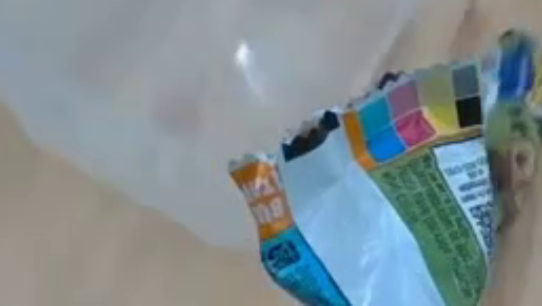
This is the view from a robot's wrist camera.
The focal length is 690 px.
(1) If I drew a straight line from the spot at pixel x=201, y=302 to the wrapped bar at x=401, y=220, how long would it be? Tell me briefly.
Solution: Around 0.195 m.
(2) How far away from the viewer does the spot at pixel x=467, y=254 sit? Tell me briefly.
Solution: Maybe 0.092 m.
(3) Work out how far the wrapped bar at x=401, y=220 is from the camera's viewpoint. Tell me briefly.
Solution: 0.094 m from the camera.
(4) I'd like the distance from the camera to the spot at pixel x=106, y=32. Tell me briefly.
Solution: The depth is 0.332 m.
